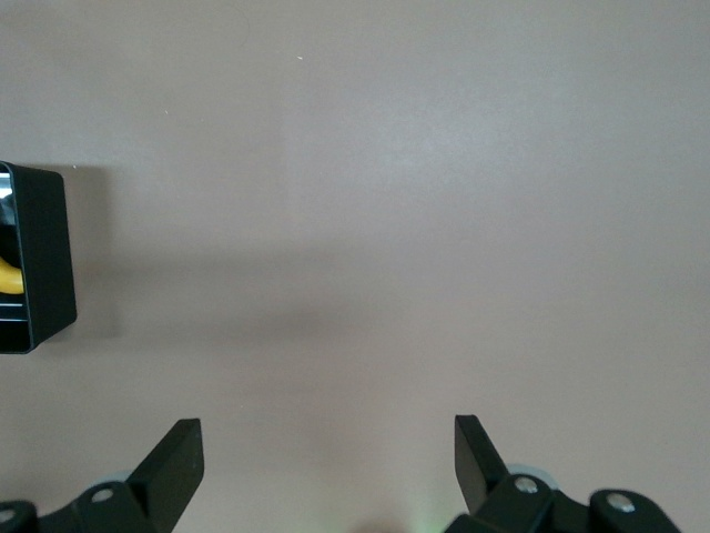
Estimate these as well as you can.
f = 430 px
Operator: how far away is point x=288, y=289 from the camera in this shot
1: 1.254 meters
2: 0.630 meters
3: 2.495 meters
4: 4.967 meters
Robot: 2
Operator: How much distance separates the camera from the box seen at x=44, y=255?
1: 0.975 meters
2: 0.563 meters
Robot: 2
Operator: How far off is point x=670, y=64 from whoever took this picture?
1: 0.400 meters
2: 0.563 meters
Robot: 2
